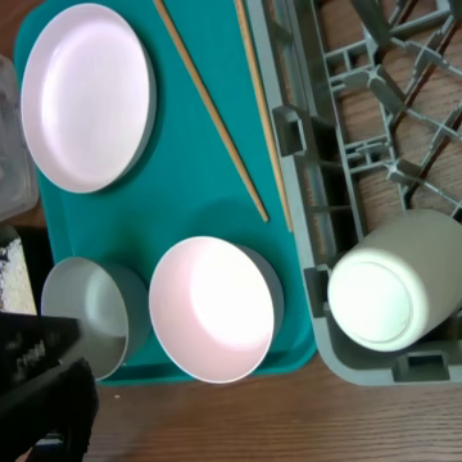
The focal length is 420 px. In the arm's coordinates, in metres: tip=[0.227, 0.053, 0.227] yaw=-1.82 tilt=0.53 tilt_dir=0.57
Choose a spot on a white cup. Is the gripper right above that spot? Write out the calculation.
White cup: pixel (406, 276)
Spot straight below the gripper: (389, 283)
Error right in the image: about 0.008 m
Error up in the image: about 0.004 m
Image right, in the arm's axes = (cos(yaw), sin(yaw)) = (cos(-1.82), sin(-1.82)) = (-0.247, -0.969)
Image up, in the arm's axes = (-sin(yaw), cos(yaw)) = (0.969, -0.247)
Move = error right * image right + error up * image up = 0.008 * (-0.247, -0.969) + 0.004 * (0.969, -0.247) = (0.002, -0.009) m
Goal = tip + move = (0.227, 0.053) + (0.002, -0.009) = (0.229, 0.044) m
Distance to move = sqrt(0.002^2 + (-0.009)^2) = 0.009 m
Lined up (within 0.02 m)? 0.009 < 0.02, so yes
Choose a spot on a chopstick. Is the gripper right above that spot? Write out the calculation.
Chopstick: pixel (254, 198)
Spot straight below the gripper: (389, 283)
Error right in the image: about -0.135 m
Error up in the image: about 0.041 m
Image right, in the arm's axes = (cos(yaw), sin(yaw)) = (cos(-1.82), sin(-1.82)) = (-0.247, -0.969)
Image up, in the arm's axes = (-sin(yaw), cos(yaw)) = (0.969, -0.247)
Move = error right * image right + error up * image up = -0.135 * (-0.247, -0.969) + 0.041 * (0.969, -0.247) = (0.073, 0.121) m
Goal = tip + move = (0.227, 0.053) + (0.073, 0.121) = (0.300, 0.174) m
Distance to move = sqrt(0.073^2 + 0.121^2) = 0.141 m
Lined up (within 0.02 m)? 0.141 >= 0.02, so no
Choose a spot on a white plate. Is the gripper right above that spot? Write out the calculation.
White plate: pixel (89, 107)
Spot straight below the gripper: (389, 283)
Error right in the image: about -0.335 m
Error up in the image: about 0.137 m
Image right, in the arm's axes = (cos(yaw), sin(yaw)) = (cos(-1.82), sin(-1.82)) = (-0.247, -0.969)
Image up, in the arm's axes = (-sin(yaw), cos(yaw)) = (0.969, -0.247)
Move = error right * image right + error up * image up = -0.335 * (-0.247, -0.969) + 0.137 * (0.969, -0.247) = (0.215, 0.291) m
Goal = tip + move = (0.227, 0.053) + (0.215, 0.291) = (0.442, 0.344) m
Distance to move = sqrt(0.215^2 + 0.291^2) = 0.362 m
Lined up (within 0.02 m)? 0.362 >= 0.02, so no
